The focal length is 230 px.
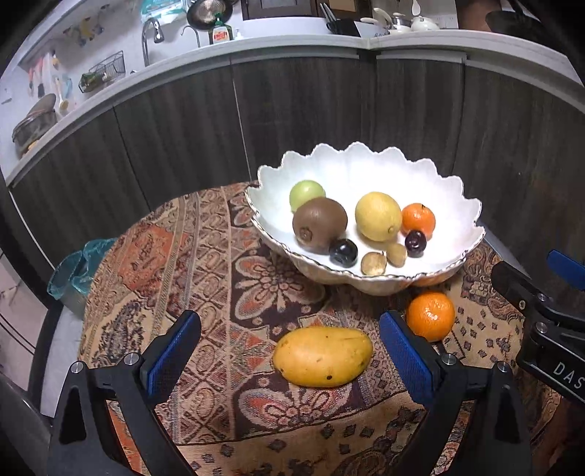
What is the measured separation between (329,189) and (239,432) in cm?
32.4

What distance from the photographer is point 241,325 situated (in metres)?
0.20

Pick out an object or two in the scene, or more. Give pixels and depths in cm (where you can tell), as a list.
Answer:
- yellow lemon (378,215): 21.7 cm
- teal-lined bin (78,263)
- loose mandarin (429,315): 14.9 cm
- white scalloped bowl (431,175): 27.4 cm
- brown kiwi (318,222): 22.3 cm
- yellow mango (323,356): 13.8 cm

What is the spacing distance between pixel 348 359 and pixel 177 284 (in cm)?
20.0

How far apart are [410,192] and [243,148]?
533mm

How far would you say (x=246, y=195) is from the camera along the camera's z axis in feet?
0.77

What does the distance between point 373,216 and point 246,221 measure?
175 mm

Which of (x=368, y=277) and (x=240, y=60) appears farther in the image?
(x=240, y=60)

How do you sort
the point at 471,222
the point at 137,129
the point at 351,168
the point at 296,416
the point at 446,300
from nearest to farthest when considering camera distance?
the point at 296,416, the point at 446,300, the point at 471,222, the point at 351,168, the point at 137,129

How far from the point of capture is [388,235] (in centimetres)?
22.0

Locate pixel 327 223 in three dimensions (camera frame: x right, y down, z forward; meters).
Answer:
(0.038, -0.026, 0.224)

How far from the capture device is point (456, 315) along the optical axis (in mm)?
171

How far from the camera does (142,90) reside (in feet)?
1.43

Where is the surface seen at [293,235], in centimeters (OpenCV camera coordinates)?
(0.3, -1.5, 26.0)

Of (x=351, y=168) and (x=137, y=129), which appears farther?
(x=137, y=129)

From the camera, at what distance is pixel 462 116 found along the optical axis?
0.972 feet

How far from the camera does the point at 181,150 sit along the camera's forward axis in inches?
23.81

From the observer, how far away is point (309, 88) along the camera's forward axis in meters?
0.55
